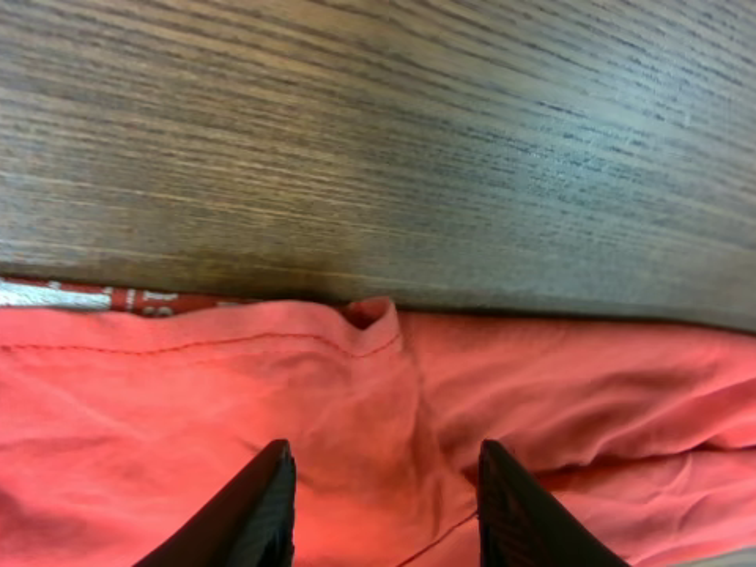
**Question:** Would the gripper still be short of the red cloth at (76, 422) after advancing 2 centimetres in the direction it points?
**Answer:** Yes

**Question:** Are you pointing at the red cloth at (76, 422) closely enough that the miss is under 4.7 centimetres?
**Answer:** No

